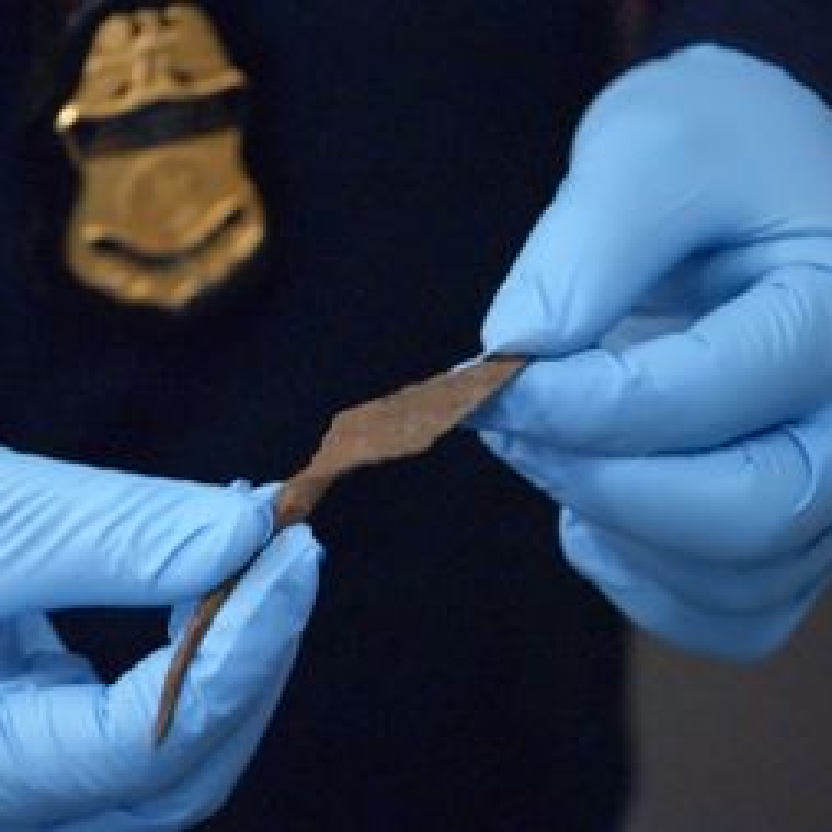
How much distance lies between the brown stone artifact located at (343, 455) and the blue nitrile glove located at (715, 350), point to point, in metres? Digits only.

0.093

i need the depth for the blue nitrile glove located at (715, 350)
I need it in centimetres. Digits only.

50.4

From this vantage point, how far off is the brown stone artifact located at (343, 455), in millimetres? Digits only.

462

